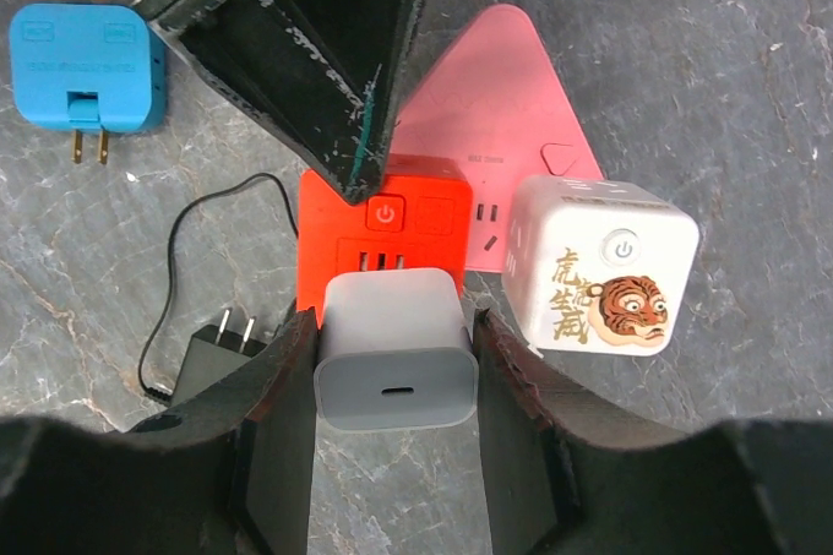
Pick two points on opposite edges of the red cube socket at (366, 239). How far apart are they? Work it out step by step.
Physical span ≈ 5.7 cm
Edge pixels: (299, 239), (467, 239)
Span in the image = 467 − 299 = 168 px
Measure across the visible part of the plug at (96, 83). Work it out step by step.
Physical span ≈ 6.8 cm
Edge pixels: (12, 83), (164, 83)
Span in the image = 164 − 12 = 152 px
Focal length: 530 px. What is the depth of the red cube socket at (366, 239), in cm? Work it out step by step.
Distance from the camera = focal length × physical span ÷ span in the image = 530 × 5.7 ÷ 168 = 18.0 cm
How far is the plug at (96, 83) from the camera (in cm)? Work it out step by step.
Distance from the camera = focal length × physical span ÷ span in the image = 530 × 6.8 ÷ 152 = 23.7 cm
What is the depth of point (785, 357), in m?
0.288
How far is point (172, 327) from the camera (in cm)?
27.8
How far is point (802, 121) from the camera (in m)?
0.273
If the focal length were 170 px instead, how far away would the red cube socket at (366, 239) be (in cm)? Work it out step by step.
Distance from the camera = focal length × physical span ÷ span in the image = 170 × 5.7 ÷ 168 = 5.8 cm
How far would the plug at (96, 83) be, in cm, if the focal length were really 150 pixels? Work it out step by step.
Distance from the camera = focal length × physical span ÷ span in the image = 150 × 6.8 ÷ 152 = 6.7 cm
